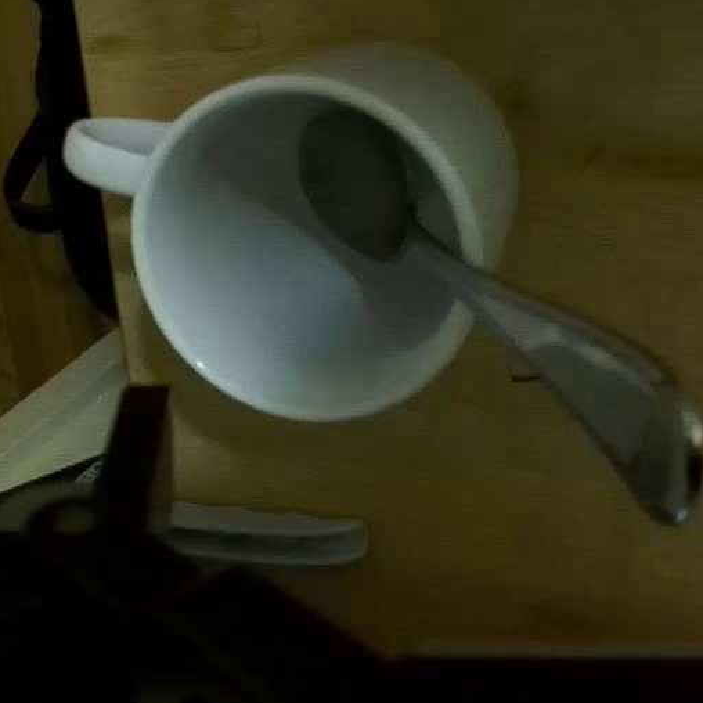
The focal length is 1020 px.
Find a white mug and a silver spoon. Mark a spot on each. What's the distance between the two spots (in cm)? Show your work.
White mug: at (317, 330), depth ≈ 26.5 cm
Silver spoon: at (360, 143), depth ≈ 29.1 cm
Offset in the image plane ≈ 5.5 cm
Depth offset = 29.1 - 26.5 = 2.6 cm
Total distance = sqrt(offset in the image plane^2 + depth offset^2) = sqrt(5.5^2 + 2.6^2) = 6.1 cm
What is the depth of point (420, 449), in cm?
34.6
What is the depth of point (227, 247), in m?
0.268
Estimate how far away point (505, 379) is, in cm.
32.5
